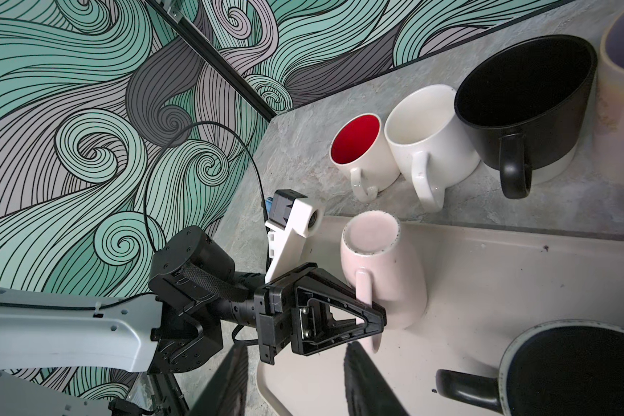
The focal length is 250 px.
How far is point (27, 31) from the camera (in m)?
0.499
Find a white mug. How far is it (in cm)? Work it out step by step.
Location: (435, 156)
Edges: (412, 93), (450, 185)
Apparent span = √((450 − 412)² + (185 − 93)²) = 100 px
Physical span ≈ 11.4 cm
Distance from the camera = focal length × physical span / apparent span = 250 × 11.4 / 100 = 28.5 cm
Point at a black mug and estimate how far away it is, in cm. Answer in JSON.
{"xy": [520, 102], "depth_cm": 24.4}
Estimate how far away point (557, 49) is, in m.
0.201
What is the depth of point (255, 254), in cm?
53.4
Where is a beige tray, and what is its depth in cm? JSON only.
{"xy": [506, 280], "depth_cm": 23.0}
